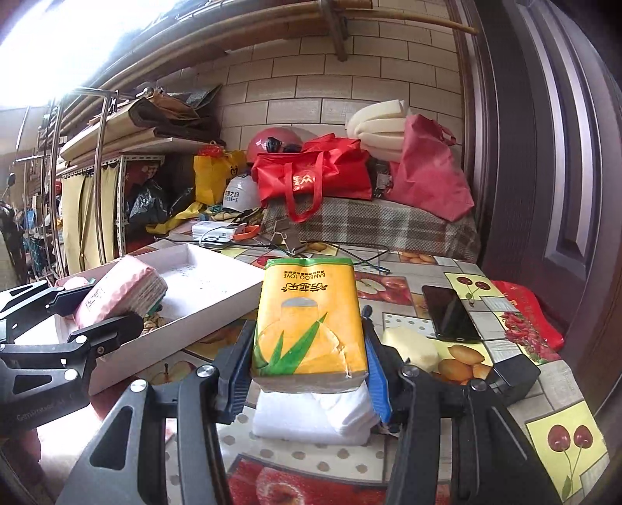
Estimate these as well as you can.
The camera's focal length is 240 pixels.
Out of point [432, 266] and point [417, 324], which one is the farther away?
point [432, 266]
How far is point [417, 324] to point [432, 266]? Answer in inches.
10.2 inches
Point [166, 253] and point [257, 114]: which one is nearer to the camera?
point [166, 253]
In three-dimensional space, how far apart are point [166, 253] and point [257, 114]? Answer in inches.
37.4 inches
